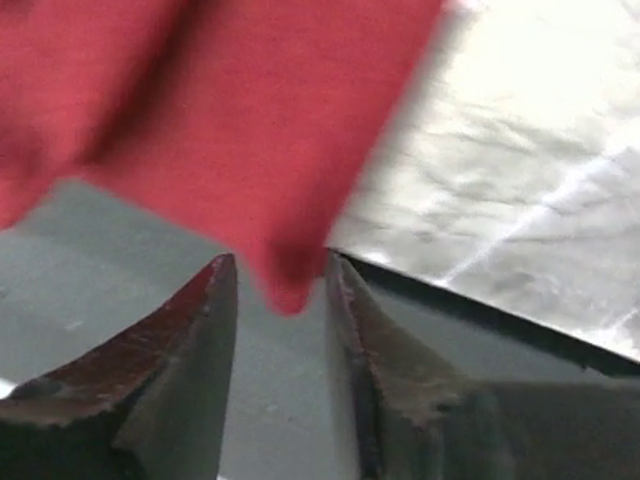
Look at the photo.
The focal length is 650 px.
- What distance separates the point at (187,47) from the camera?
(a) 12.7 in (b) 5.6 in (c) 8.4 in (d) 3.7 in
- b
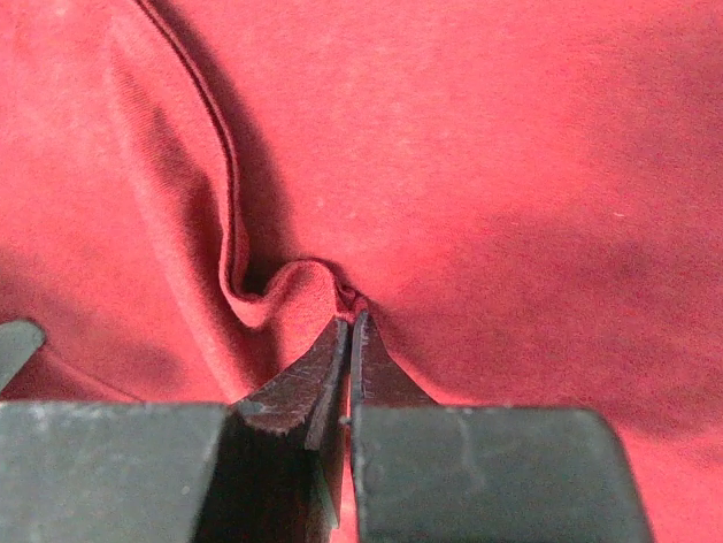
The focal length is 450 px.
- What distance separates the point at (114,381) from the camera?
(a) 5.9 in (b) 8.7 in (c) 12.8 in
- b
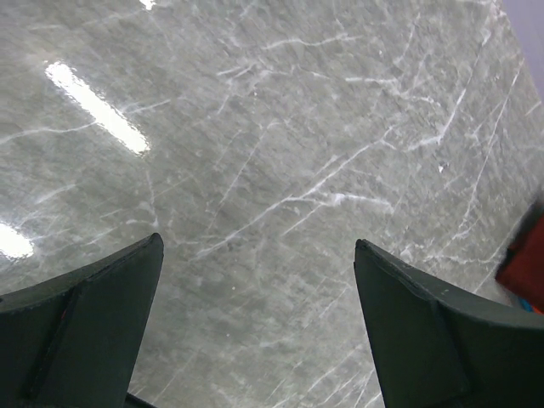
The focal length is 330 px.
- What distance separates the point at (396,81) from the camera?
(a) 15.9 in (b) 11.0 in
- a
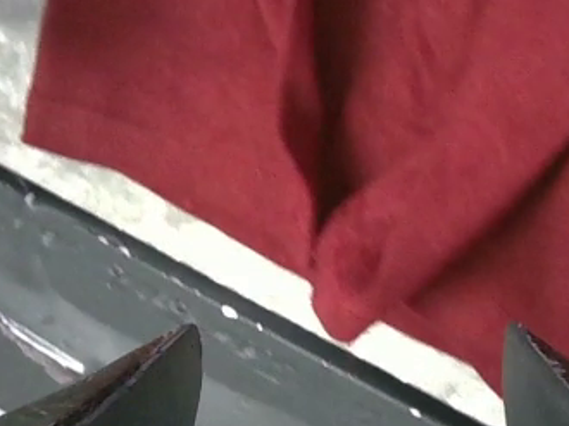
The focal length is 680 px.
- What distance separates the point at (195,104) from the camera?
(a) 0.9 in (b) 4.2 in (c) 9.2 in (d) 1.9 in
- c
